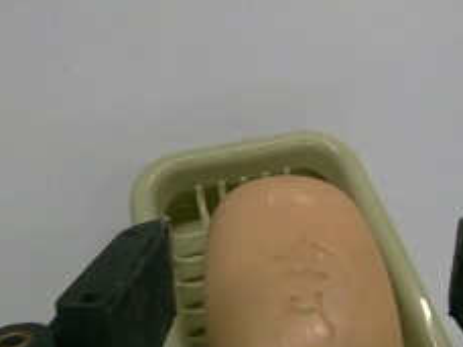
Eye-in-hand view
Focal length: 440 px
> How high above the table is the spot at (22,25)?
Roughly 0 millimetres.
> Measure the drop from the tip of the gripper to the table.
Roughly 58 millimetres.
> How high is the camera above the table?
Roughly 159 millimetres.
